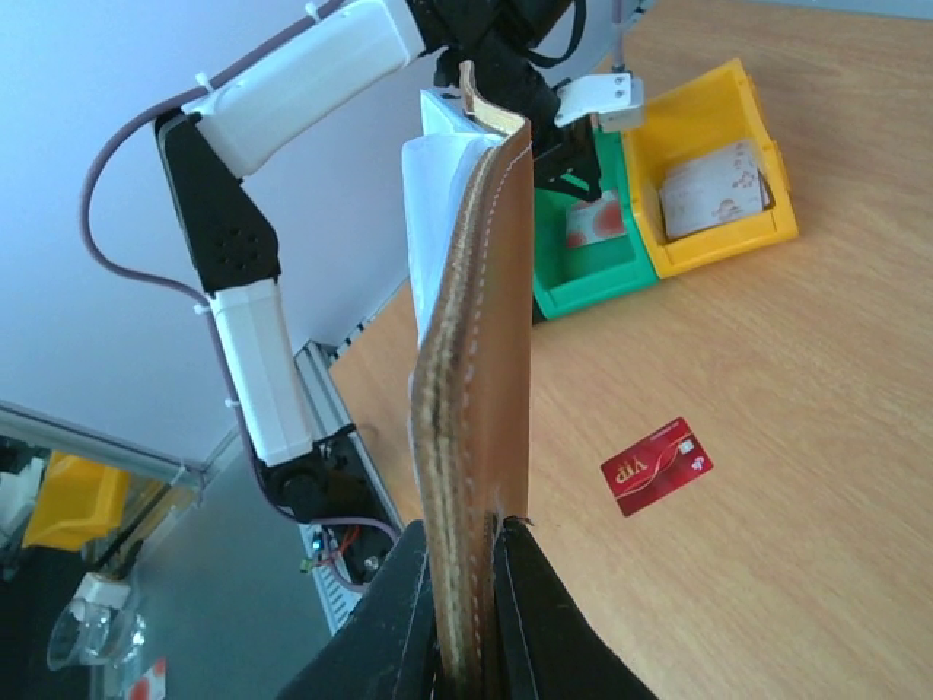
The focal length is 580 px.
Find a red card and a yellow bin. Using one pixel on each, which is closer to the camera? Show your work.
Red card: pixel (668, 458), depth ≈ 48.5 cm
Yellow bin: pixel (710, 113), depth ≈ 56.1 cm
Comparison: 48.5 < 56.1
Closer: red card
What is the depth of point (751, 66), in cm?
61.8
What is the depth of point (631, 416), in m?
0.523
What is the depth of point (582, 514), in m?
0.510
